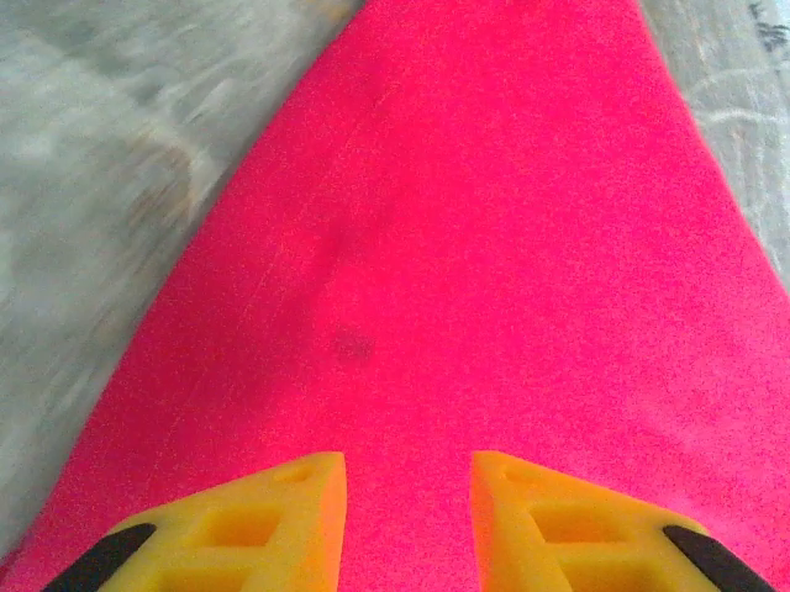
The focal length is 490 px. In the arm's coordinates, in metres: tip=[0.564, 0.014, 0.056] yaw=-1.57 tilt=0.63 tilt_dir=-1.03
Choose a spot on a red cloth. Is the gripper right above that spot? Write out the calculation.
Red cloth: pixel (482, 243)
Where the gripper would land: (340, 424)
Error right in the image ≈ 0.042 m
Error up in the image ≈ 0.043 m
Image right, in the arm's axes = (cos(yaw), sin(yaw)) = (cos(-1.57), sin(-1.57)) = (0.001, -1.000)
Image up, in the arm's axes = (-sin(yaw), cos(yaw)) = (1.000, 0.001)
Move = error right · image right + error up · image up = 0.042 · (0.001, -1.000) + 0.043 · (1.000, 0.001) = (0.043, -0.042) m
Goal = tip + move = (0.564, 0.014) + (0.043, -0.042) = (0.607, -0.028) m
Distance to move = √(0.043² + (-0.042)²) = 0.060 m
Lined up (within 0.02 m)? 0.060 ≥ 0.02, so no
